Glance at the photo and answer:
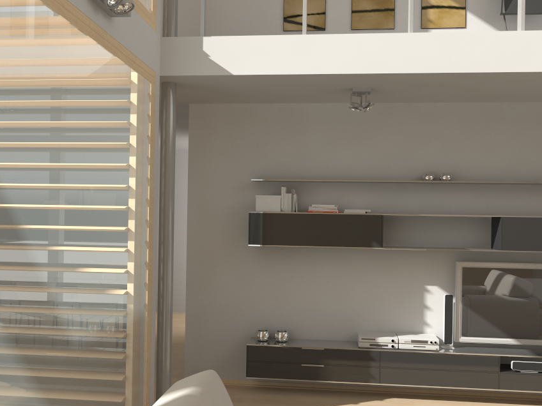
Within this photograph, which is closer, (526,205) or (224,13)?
(526,205)

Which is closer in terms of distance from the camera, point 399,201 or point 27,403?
point 27,403

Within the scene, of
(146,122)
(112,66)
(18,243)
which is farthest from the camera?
(146,122)

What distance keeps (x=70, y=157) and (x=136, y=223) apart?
1.07 metres

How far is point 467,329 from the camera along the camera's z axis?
5.10 metres

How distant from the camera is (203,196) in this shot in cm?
548

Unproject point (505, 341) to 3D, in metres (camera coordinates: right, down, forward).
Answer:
(2.10, 1.24, 5.06)

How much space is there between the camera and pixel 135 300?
3929 mm

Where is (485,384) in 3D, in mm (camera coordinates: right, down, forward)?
(1853, 1571, 4869)

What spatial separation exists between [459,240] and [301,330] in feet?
5.51

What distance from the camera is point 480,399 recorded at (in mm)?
5084

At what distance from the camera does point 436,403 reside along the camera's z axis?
16.2ft

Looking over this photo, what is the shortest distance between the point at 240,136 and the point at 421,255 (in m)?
2.04

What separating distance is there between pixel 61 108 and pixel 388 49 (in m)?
2.47

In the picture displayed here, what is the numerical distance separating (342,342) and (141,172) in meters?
2.50

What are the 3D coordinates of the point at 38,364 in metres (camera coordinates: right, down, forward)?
(-1.09, 0.76, 2.63)

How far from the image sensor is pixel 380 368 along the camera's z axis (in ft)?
16.3

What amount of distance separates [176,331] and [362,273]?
3488 millimetres

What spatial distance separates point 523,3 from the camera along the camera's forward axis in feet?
13.7

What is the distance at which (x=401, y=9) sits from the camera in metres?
5.32

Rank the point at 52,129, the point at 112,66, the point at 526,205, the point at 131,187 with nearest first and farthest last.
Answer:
the point at 52,129, the point at 112,66, the point at 131,187, the point at 526,205

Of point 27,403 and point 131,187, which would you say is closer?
point 27,403

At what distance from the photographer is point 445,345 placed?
5.11 metres
